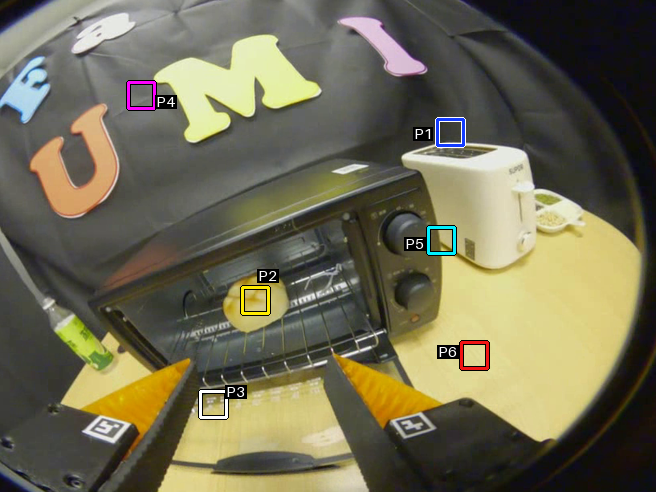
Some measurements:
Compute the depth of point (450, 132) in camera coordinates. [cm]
63.0 centimetres
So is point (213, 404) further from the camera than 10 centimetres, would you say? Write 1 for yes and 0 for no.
1
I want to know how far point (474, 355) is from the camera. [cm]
21.6 centimetres
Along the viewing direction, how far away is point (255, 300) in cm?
24.0 centimetres
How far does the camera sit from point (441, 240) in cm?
40.6 centimetres
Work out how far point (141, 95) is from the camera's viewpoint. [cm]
44.6 centimetres
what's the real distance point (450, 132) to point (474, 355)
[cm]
67.6 centimetres
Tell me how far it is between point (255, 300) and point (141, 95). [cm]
68.5 centimetres
